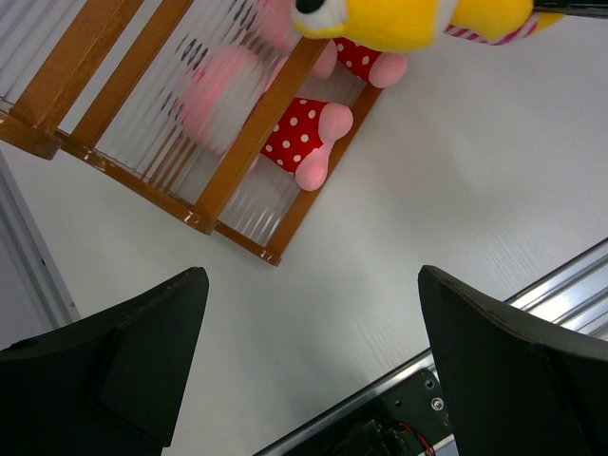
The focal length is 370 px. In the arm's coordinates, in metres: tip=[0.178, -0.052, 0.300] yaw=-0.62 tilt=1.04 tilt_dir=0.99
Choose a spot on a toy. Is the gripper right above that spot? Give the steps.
Toy: pixel (389, 26)
Spot straight below the gripper: (332, 286)
Gap right in the picture ≈ 0.046 m
Gap up in the picture ≈ 0.158 m
Picture right, in the arm's axes = (cos(yaw), sin(yaw)) = (cos(-0.62), sin(-0.62)) = (0.814, -0.581)
Picture up, in the arm's axes = (-sin(yaw), cos(yaw)) = (0.581, 0.814)
Move = gap right × picture right + gap up × picture up = 0.046 × (0.814, -0.581) + 0.158 × (0.581, 0.814) = (0.129, 0.102) m
Goal = tip + move = (0.178, -0.052) + (0.129, 0.102) = (0.307, 0.050) m
Length of the move = √(0.129² + 0.102²) = 0.164 m
Lined up (within 0.02 m)? 0.164 ≥ 0.02, so no
